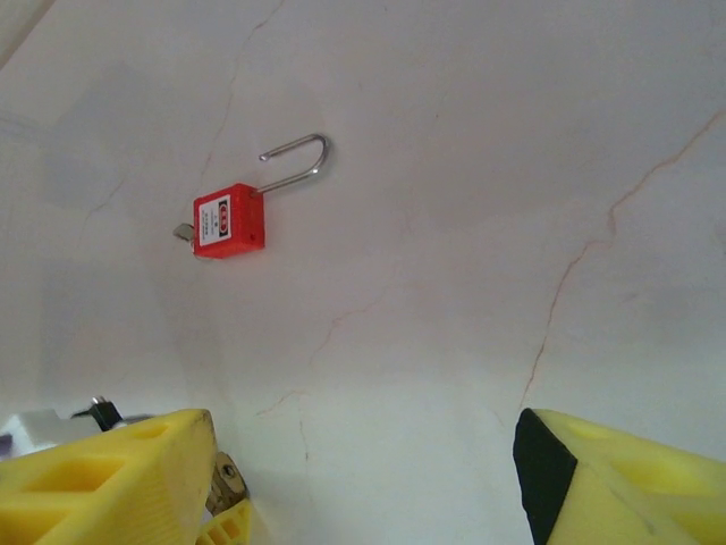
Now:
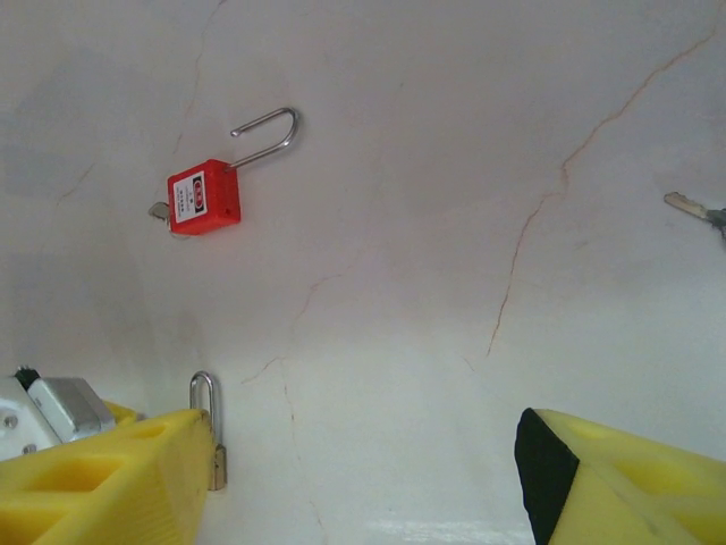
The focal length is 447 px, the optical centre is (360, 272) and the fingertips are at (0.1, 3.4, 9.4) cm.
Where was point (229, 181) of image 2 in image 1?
[255, 206]
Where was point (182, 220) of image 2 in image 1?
[205, 243]
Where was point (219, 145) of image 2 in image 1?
[247, 169]
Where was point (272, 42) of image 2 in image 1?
[306, 68]
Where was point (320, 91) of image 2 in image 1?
[352, 119]
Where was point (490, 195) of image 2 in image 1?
[528, 238]
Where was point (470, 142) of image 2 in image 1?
[508, 181]
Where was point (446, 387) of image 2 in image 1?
[472, 441]
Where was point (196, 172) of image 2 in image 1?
[223, 195]
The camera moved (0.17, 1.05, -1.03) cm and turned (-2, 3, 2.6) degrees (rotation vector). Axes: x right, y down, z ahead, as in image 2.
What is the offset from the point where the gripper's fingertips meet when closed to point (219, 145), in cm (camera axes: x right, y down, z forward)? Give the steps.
Same point in image 1: (247, 169)
Lens distortion: small
With the camera's turn undone = (247, 169) rotated by (2, -3, -2.6) degrees = (216, 157)
Disparity in y = 157 - 145 = 12 px
Pixels from centre = 157 - 272 = -115 px
Depth = (focal length * move down - pixels from centre * move ahead) / disparity = (447 * 1.05 - (-115) * (-1.03)) / 12 = (469.35 - 118.45) / 12 = 350.9 / 12 = 29.2 cm
Right of the camera = (x - centre x) * depth / focal length = (219 - 360) * 29.2 / 447 = -9.2 cm
Down from the camera = (y - centre y) * depth / focal length = (145 - 272) * 29.2 / 447 = -8.3 cm
From the fingertips = (right, down, depth) - fingertips = (-9.2, -8.3, 29.2) - (0.1, 3.4, 9.4) = (-9.3, -11.7, 19.8) cm
Between the fingers? no
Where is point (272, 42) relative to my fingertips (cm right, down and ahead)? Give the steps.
Same point in image 1: (306, 68)
Lens distortion: small
With the camera's turn undone = (306, 68) rotated by (2, -3, -2.6) degrees = (271, 50)
Disparity in y = 50 - 42 = 8 px, too small to triangulate
Depth by eye ≈ 27.5 cm
Right of the camera ≈ -5.5 cm
Down from the camera ≈ -14.3 cm
From the fingertips = (right, down, depth) - fingertips = (-5.5, -14.3, 27.5) - (0.1, 3.4, 9.4) = (-5.6, -17.7, 18.1) cm
Between the fingers? no
